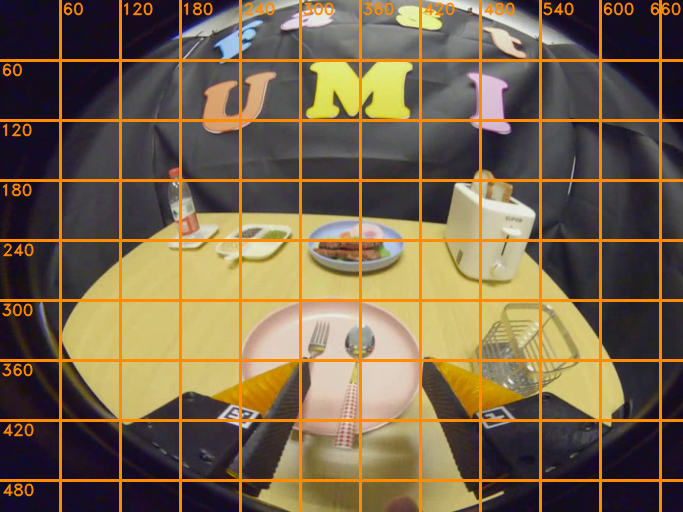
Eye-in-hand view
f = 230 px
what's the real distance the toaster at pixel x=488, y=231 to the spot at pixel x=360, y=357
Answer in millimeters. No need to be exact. 302
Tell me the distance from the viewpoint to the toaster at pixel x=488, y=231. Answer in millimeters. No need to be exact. 325
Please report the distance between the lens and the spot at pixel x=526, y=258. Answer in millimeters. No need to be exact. 448
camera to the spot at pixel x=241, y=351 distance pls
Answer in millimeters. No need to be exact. 213
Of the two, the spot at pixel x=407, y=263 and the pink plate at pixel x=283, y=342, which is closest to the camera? pink plate at pixel x=283, y=342
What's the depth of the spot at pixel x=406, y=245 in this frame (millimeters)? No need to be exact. 515
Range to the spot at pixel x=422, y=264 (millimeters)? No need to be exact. 436
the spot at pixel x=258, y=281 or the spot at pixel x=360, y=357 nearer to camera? spot at pixel x=360, y=357
